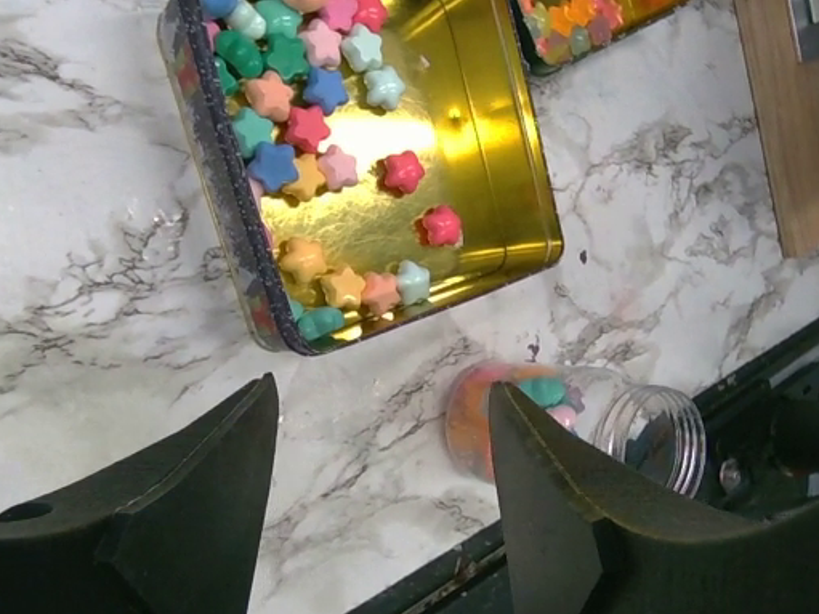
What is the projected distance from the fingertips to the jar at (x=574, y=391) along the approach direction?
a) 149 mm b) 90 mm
b) 90 mm
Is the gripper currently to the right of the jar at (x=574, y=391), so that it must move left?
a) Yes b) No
b) No
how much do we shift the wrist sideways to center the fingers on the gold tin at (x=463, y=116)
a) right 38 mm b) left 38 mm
a) right 38 mm
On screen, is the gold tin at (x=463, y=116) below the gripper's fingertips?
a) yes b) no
b) no
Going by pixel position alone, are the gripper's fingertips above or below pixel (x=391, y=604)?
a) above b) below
a) above
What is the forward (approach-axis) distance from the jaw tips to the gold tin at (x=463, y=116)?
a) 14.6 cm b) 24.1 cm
b) 24.1 cm
